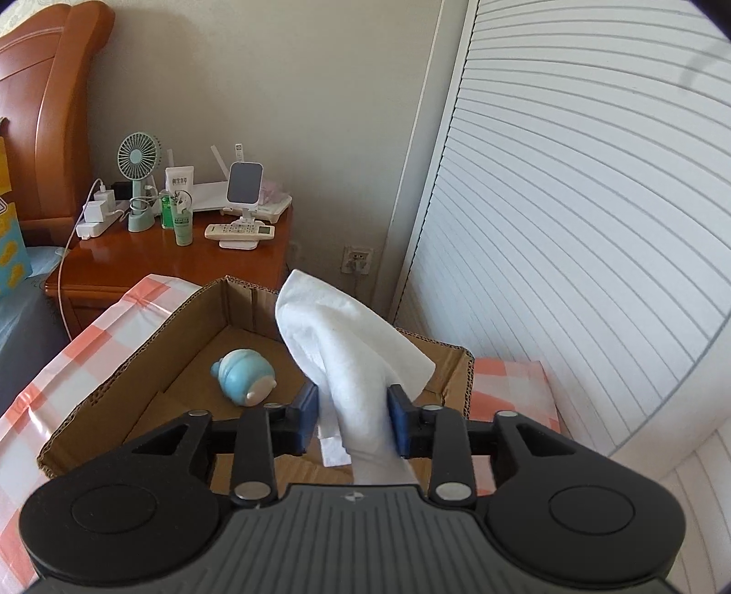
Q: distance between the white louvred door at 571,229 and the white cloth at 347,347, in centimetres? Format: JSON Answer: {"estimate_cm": 35.0}
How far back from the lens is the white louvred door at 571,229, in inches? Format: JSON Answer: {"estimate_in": 13.6}
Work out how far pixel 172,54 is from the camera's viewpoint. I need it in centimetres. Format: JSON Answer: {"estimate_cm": 53.3}
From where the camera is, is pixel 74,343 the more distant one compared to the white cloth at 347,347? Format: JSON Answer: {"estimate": true}
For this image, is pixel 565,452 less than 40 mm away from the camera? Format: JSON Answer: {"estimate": false}
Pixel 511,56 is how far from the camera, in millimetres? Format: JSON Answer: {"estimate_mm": 416}
